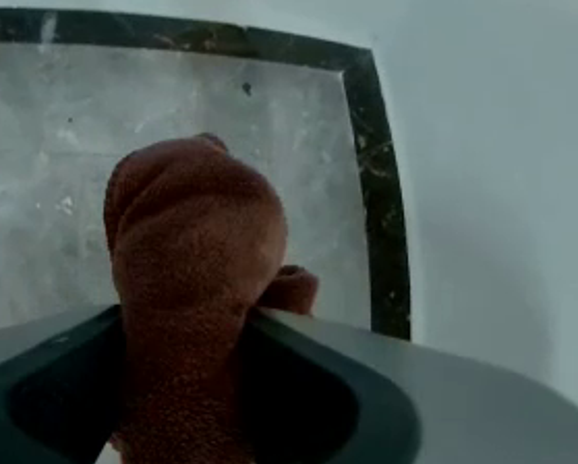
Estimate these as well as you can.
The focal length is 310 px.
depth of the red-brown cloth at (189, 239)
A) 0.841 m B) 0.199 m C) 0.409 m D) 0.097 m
D
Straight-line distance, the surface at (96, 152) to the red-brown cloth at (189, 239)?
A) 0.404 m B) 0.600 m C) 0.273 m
A
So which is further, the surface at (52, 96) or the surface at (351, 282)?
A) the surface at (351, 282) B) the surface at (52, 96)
A
